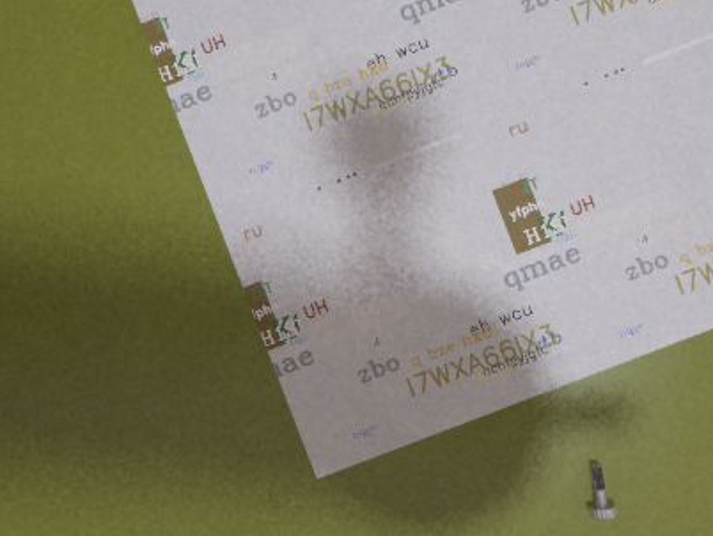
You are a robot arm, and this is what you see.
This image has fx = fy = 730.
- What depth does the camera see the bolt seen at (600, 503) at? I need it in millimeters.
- 261 mm
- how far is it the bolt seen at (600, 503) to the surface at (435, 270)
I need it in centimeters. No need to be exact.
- 10 cm
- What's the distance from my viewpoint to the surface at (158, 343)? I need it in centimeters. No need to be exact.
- 28 cm
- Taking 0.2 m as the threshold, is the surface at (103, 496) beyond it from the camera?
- Yep
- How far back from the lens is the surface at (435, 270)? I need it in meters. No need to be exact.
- 0.27 m
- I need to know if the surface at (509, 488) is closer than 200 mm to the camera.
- Nope
